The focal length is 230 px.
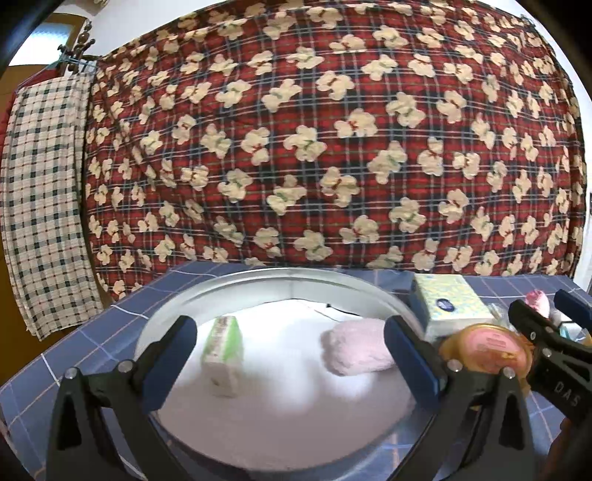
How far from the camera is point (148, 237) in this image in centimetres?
58.5

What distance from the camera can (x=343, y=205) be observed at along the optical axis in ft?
1.359

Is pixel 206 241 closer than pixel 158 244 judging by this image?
Yes

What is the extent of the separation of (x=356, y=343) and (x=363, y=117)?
1.225ft

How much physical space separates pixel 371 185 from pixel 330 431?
387 millimetres

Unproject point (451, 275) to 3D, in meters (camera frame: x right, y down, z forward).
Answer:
(0.254, 0.035, 0.287)

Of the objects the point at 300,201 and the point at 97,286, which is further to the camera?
the point at 97,286

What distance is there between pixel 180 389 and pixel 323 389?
0.462 ft

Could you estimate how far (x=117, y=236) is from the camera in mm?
601

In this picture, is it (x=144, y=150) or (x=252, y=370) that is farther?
(x=144, y=150)

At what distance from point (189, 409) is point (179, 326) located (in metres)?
0.129

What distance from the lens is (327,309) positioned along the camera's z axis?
0.312 m

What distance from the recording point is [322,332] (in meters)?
0.269

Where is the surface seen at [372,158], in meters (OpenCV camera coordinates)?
(0.152, -0.174, 0.367)

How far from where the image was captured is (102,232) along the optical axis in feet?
1.942

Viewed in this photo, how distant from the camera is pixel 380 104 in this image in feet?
1.075

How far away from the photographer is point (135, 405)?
0.045 meters
